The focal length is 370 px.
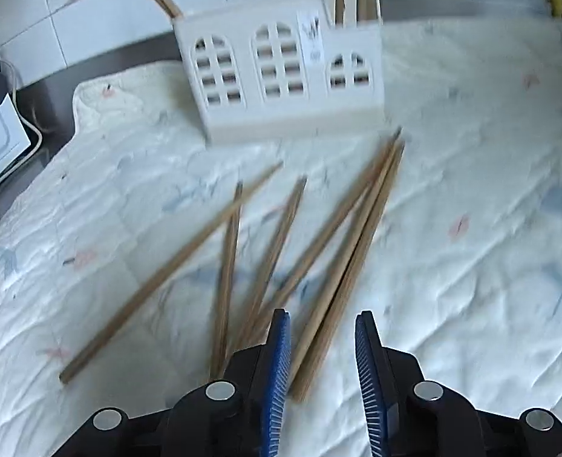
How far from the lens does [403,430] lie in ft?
0.229

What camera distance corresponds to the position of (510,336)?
0.519ft

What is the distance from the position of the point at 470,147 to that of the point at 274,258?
0.203 m

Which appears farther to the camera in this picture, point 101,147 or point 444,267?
point 101,147

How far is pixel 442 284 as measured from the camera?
195 millimetres

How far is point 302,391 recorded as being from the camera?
164 millimetres

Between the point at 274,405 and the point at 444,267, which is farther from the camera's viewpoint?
the point at 444,267

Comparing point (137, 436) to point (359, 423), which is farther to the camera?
point (359, 423)

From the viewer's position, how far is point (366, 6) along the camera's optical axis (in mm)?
275

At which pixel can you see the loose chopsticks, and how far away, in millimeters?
(316,250), 233 millimeters

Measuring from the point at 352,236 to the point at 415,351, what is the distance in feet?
0.294

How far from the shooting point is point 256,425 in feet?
0.230

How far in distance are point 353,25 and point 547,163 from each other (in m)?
0.208

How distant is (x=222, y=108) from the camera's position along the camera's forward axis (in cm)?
35.7

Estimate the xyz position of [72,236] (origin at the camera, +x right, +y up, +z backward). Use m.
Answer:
(-0.198, -0.007, -0.314)

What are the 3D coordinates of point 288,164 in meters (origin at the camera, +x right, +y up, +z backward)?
(0.006, 0.056, -0.326)

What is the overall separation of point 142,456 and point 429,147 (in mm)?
315

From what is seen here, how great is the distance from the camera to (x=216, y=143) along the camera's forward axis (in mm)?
387

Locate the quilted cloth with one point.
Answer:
(532, 253)
